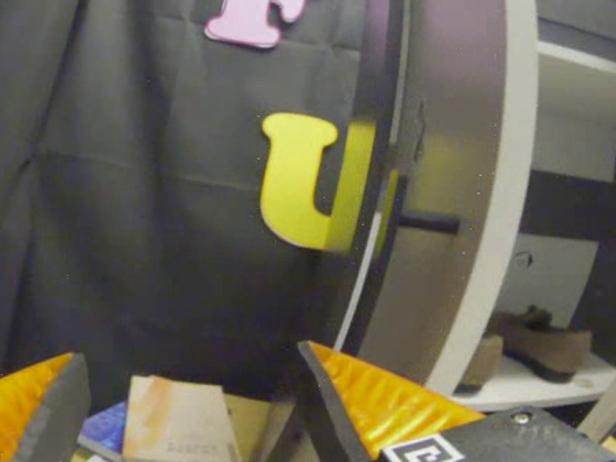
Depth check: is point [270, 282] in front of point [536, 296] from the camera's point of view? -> no
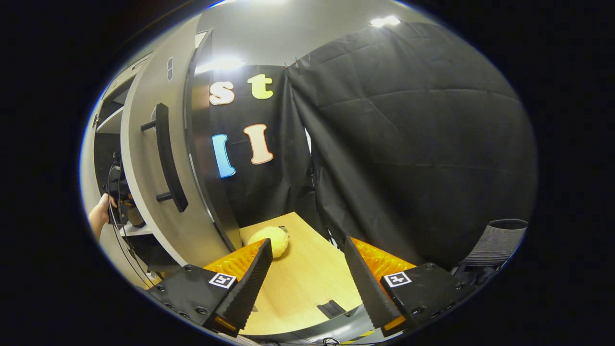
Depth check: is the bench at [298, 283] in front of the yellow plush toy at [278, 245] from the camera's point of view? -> yes
